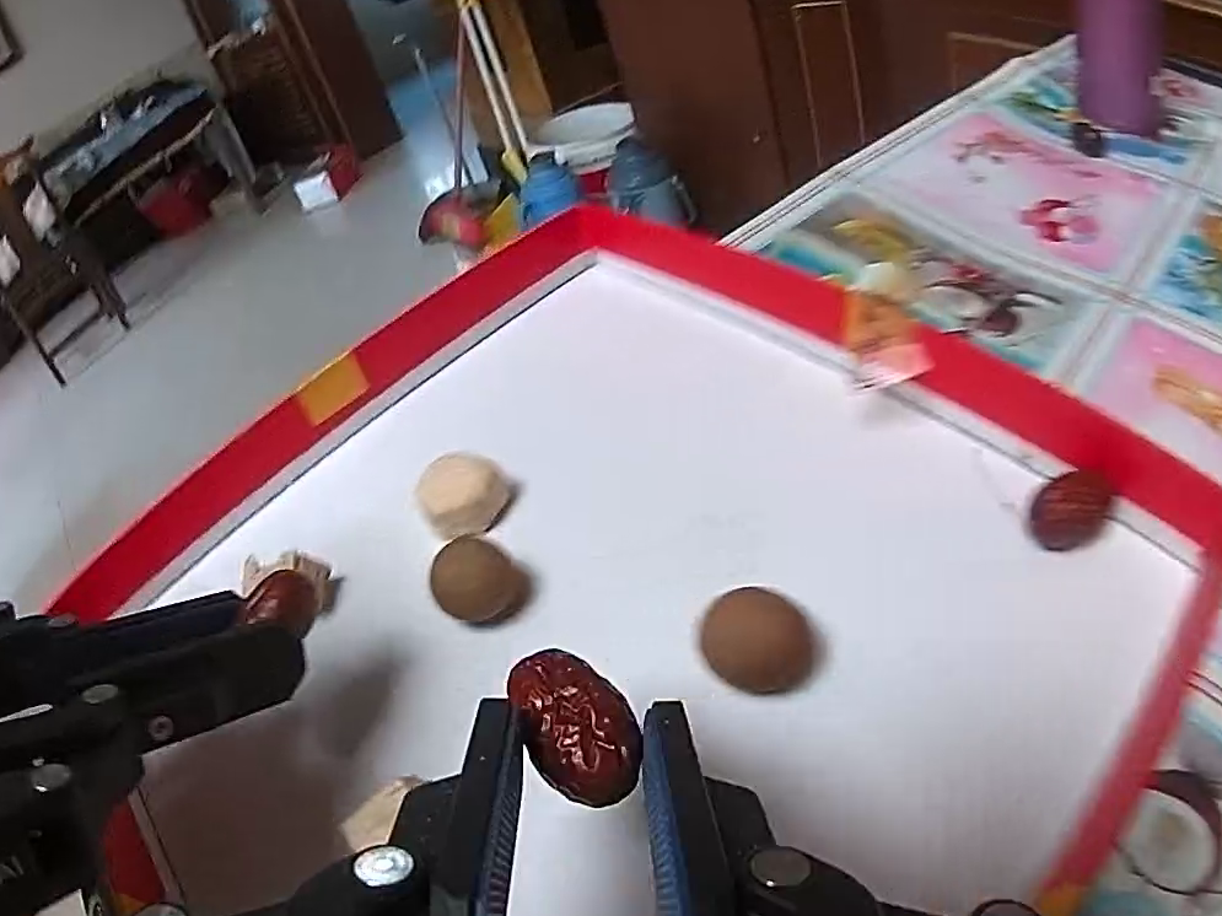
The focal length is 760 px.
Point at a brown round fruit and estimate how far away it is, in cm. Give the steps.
Pixel: (757, 640)
Edge pixels: (699, 640), (814, 640)
Span in pixels = 814 - 699 = 115 px
Real span ≈ 2.6 cm
Depth = focal length · real span / span in pixels = 760 · 2.6 / 115 = 17.2 cm
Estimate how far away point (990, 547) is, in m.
0.18
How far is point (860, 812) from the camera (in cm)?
14.5
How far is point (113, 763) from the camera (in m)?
0.10
